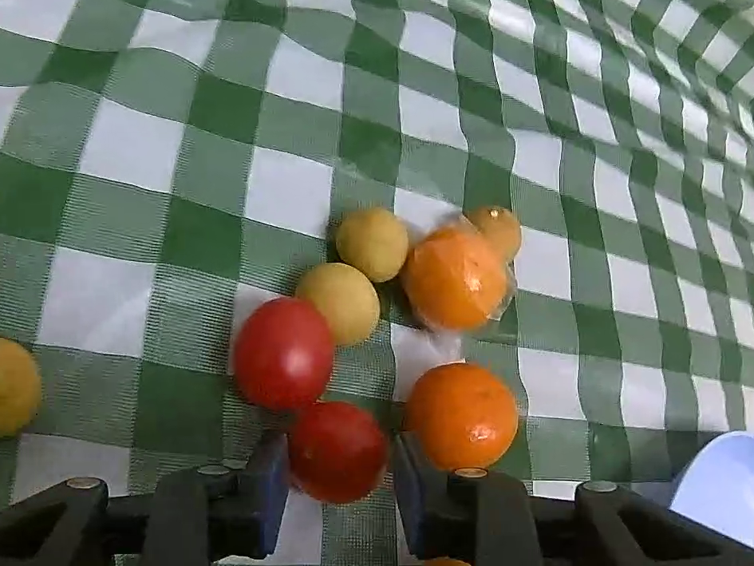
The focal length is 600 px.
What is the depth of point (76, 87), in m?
0.189
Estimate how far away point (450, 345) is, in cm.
23.0
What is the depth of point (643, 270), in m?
0.294
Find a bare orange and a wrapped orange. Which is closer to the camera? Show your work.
Bare orange: pixel (461, 416), depth ≈ 18.7 cm
Wrapped orange: pixel (455, 278), depth ≈ 20.7 cm
Comparison: 18.7 < 20.7
Closer: bare orange
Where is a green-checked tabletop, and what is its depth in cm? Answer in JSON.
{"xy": [440, 9], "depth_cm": 30.4}
